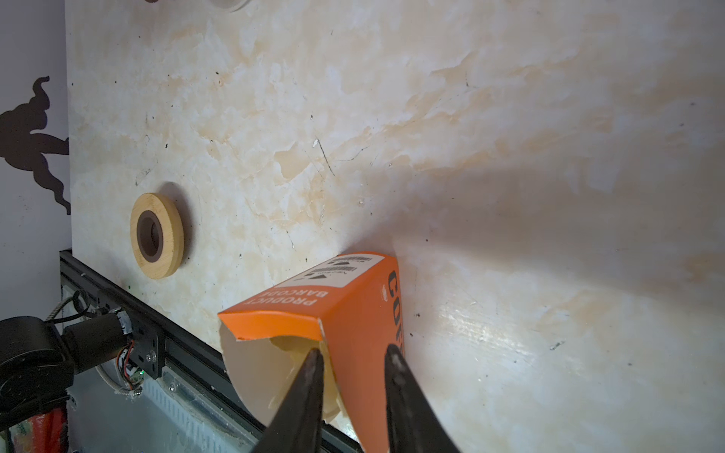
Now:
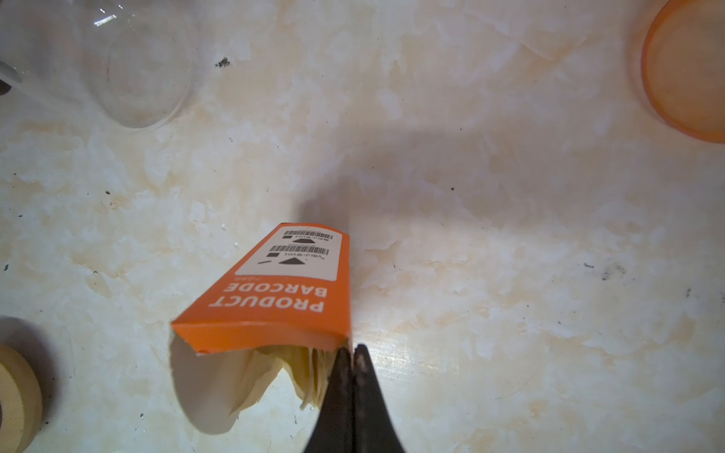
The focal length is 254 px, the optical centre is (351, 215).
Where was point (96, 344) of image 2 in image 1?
[213, 198]
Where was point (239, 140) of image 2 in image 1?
out of view
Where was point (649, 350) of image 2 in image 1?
out of view
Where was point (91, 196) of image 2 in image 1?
[208, 79]
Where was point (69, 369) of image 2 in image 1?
[199, 218]
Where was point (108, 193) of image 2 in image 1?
[217, 73]
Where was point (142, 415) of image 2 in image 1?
[240, 255]
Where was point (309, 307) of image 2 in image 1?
moved
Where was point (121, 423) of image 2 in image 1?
[228, 261]
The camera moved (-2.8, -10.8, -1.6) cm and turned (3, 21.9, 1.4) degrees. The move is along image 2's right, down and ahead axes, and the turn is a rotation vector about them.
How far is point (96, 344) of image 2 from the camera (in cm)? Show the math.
Match in image 1: (213, 198)
Lens distortion: small, but non-square pixels can throw off triangulation
Depth by eye ~ 22.7 cm
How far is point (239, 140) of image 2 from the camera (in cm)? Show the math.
Match in image 1: out of view, so can't triangulate
Depth by eye ~ 21.0 cm
